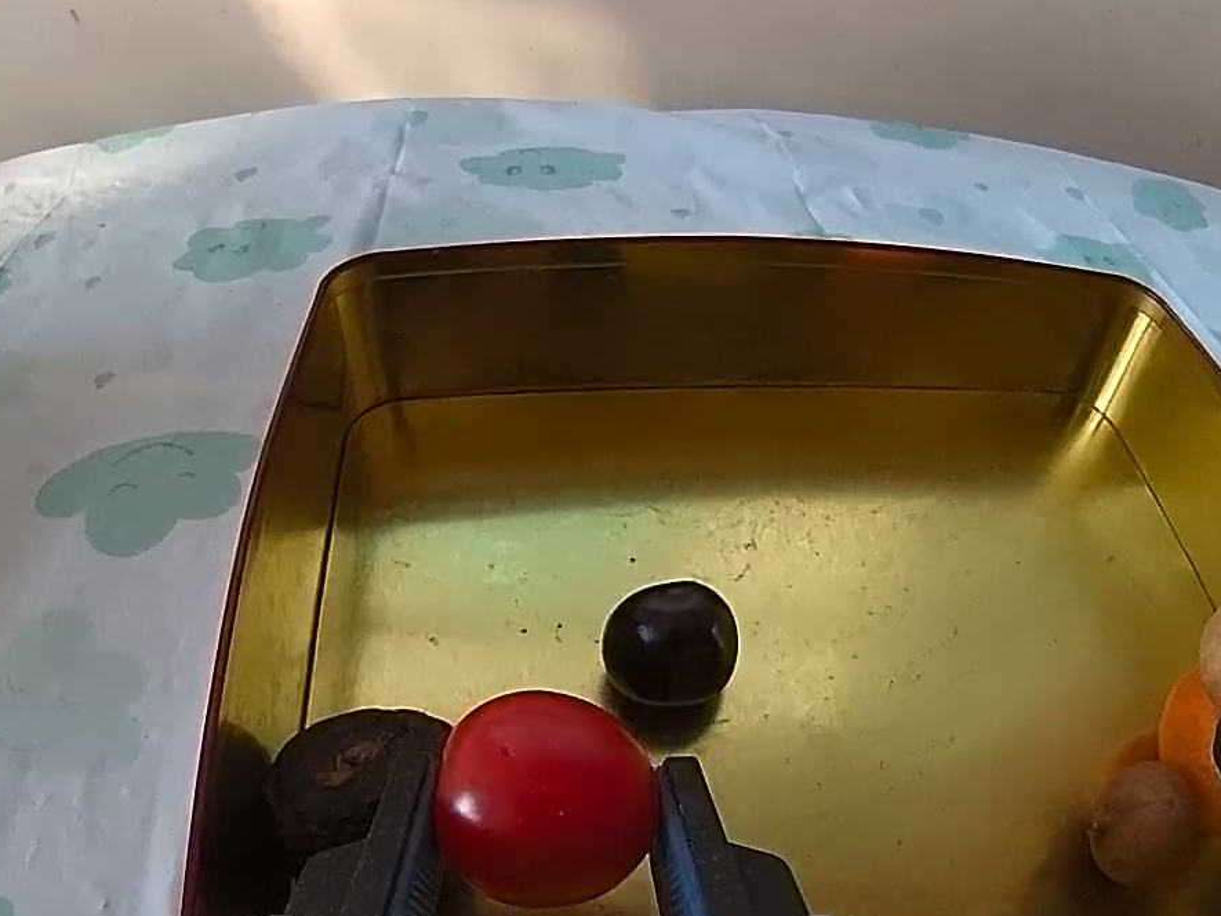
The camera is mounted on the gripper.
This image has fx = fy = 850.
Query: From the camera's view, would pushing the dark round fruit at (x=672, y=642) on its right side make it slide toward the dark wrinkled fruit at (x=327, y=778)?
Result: Yes
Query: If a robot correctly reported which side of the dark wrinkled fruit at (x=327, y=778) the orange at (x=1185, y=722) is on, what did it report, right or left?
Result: Right
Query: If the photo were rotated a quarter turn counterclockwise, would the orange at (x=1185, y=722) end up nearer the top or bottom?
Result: Top
